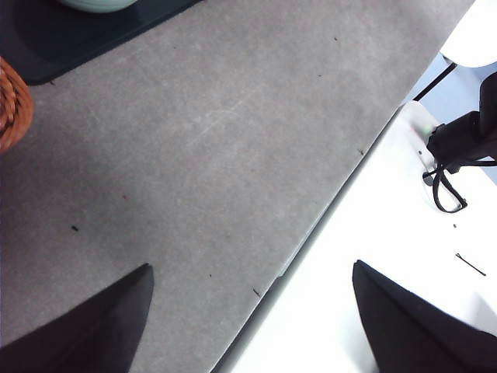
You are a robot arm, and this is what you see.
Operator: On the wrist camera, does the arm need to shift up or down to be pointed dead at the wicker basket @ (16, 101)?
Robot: up
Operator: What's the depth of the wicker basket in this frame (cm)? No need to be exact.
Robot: approximately 22 centimetres
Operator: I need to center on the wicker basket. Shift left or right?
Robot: left
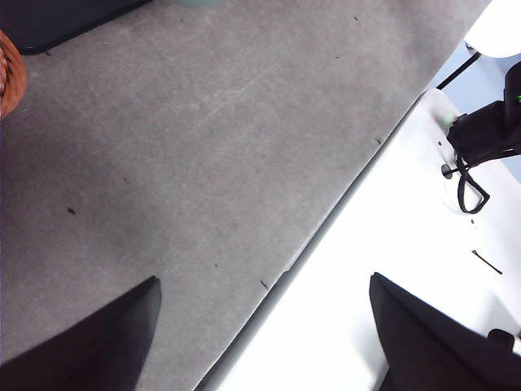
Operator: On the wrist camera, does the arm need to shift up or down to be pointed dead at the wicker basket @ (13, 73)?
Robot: up
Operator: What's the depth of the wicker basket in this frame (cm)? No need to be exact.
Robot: approximately 21 centimetres
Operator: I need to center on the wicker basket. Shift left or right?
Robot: left
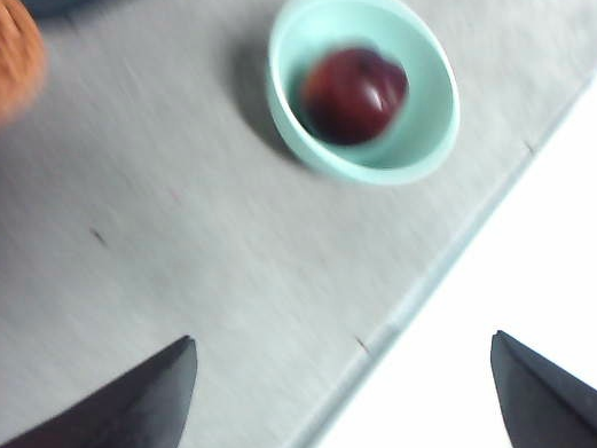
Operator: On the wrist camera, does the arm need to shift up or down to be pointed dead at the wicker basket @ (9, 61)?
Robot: up
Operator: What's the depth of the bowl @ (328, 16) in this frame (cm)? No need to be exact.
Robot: approximately 32 centimetres
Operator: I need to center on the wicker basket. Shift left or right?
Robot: left
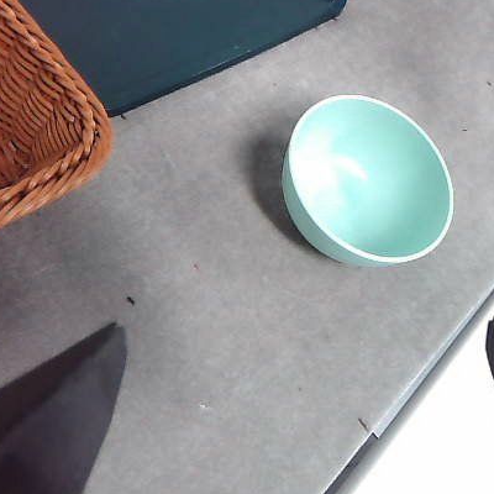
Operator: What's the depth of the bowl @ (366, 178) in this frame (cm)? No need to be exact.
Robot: approximately 42 centimetres
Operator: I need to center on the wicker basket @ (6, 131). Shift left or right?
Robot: left
